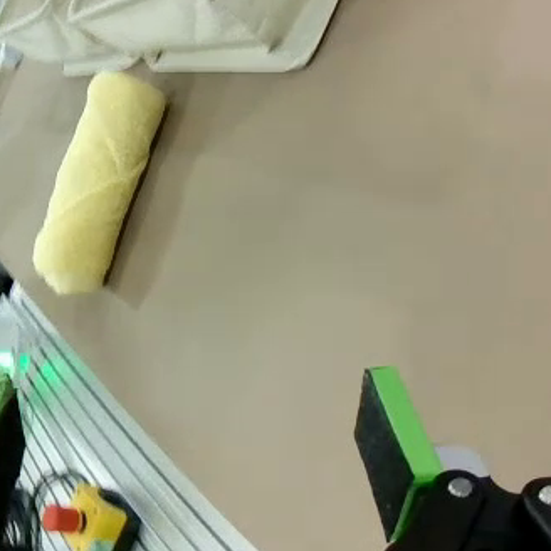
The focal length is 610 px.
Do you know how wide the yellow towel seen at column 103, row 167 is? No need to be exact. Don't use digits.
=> three inches
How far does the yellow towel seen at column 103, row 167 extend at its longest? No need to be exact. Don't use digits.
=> nine inches
